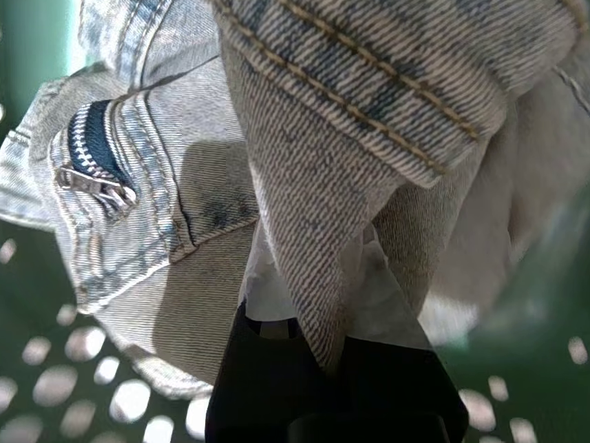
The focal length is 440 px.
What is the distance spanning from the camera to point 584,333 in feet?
0.799

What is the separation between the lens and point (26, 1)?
0.681 ft

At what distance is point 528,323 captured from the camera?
0.858 ft

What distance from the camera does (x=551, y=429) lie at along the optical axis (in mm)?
224

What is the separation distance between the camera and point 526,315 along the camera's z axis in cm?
26.2

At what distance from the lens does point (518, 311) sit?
0.263 meters

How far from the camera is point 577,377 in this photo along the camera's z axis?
0.238 m

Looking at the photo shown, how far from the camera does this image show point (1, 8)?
202 millimetres

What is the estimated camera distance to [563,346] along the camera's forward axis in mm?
249
